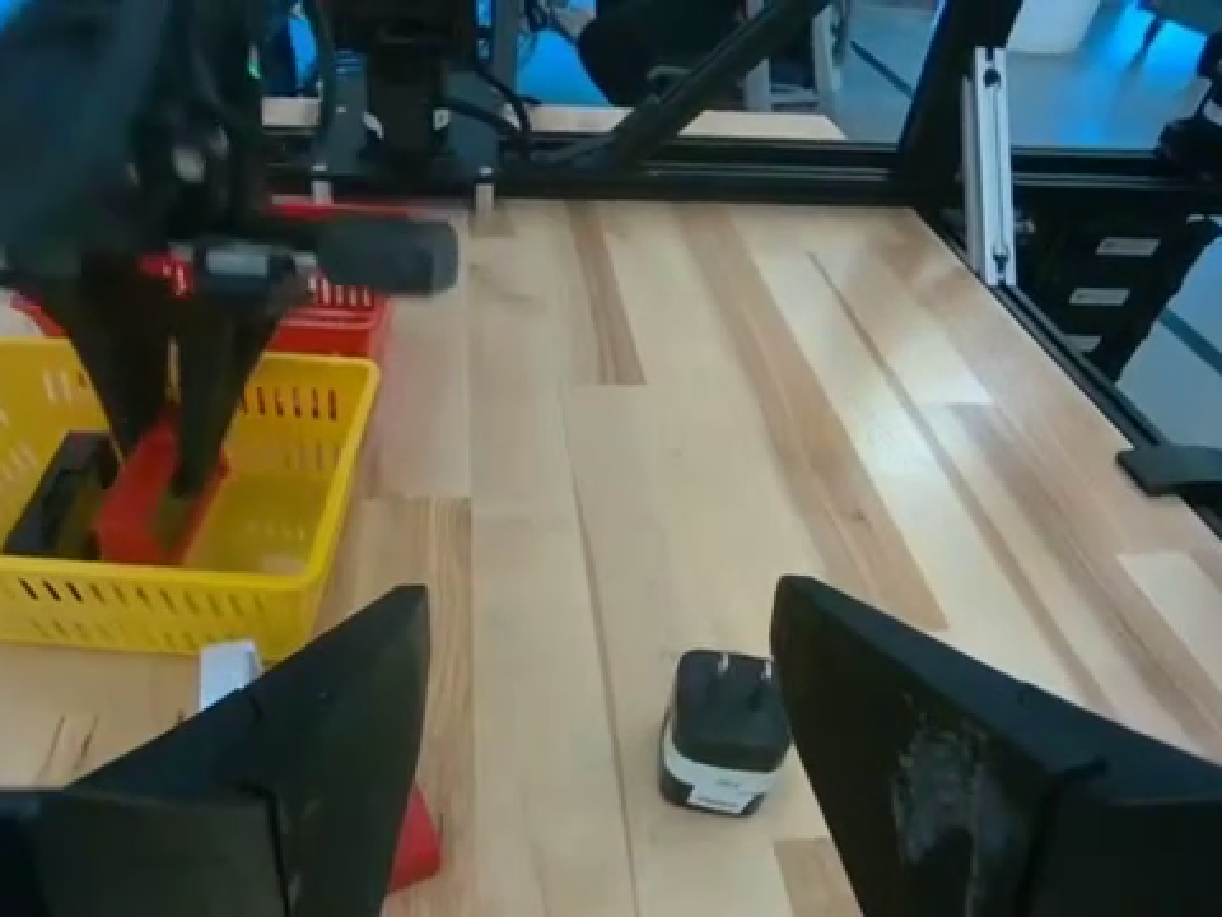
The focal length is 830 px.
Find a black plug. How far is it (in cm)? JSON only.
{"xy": [724, 737], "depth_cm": 22.6}
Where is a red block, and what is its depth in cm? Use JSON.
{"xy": [423, 864], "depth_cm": 22.3}
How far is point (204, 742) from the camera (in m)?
0.06
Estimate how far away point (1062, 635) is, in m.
0.31
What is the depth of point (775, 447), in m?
0.38
